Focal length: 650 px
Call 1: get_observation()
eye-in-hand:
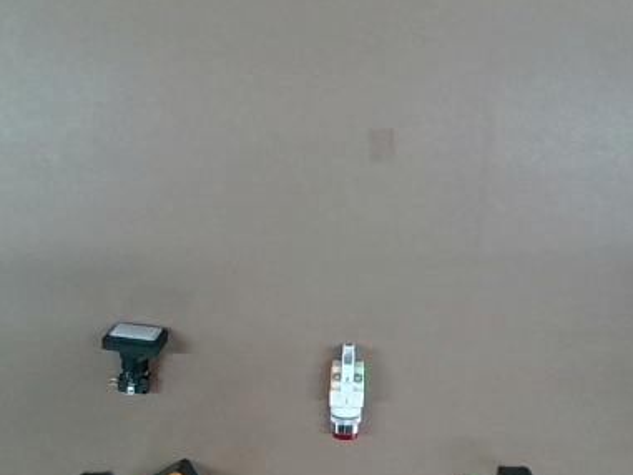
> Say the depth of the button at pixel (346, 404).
About 0.566 meters
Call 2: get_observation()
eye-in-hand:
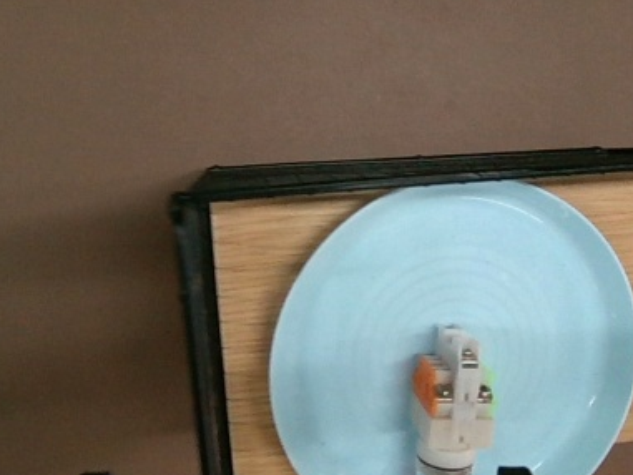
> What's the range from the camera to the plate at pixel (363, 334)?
About 0.310 meters
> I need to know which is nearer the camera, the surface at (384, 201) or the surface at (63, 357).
The surface at (384, 201)
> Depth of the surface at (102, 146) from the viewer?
About 0.439 meters
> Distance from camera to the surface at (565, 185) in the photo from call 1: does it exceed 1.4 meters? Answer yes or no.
No
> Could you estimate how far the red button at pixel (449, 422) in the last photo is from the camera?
About 0.286 meters
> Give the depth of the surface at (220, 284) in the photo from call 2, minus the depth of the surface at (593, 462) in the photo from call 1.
-0.298 meters
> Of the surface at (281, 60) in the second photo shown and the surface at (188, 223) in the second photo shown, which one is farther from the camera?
The surface at (281, 60) in the second photo shown
